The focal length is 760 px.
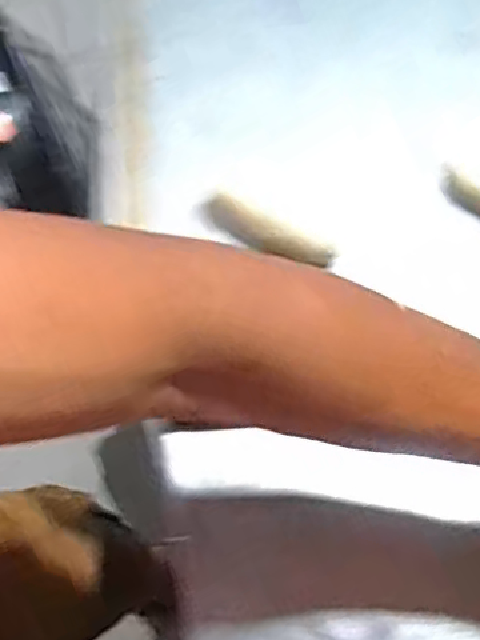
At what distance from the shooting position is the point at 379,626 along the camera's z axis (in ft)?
1.604

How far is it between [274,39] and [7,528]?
413 millimetres

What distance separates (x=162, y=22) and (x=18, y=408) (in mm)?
403

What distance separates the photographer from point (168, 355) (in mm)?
260

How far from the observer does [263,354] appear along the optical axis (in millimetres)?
280

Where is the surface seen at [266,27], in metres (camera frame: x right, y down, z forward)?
(0.019, -0.213, 0.552)

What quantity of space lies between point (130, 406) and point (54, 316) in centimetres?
4.8

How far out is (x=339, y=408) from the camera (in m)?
0.306

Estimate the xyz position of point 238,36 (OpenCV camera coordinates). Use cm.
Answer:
(-0.1, -20.5, 55.0)

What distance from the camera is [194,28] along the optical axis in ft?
1.791

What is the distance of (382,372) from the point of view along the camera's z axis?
0.992 feet

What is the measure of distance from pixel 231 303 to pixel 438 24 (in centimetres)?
37.5

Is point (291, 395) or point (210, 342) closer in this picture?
point (210, 342)

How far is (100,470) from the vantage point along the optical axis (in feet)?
3.860

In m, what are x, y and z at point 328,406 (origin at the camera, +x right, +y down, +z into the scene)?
(0.036, 0.034, 0.304)

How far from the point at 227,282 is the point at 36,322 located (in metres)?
0.079

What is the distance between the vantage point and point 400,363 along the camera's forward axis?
1.008 ft

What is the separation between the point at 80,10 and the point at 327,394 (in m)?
1.584

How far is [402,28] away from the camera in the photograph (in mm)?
553
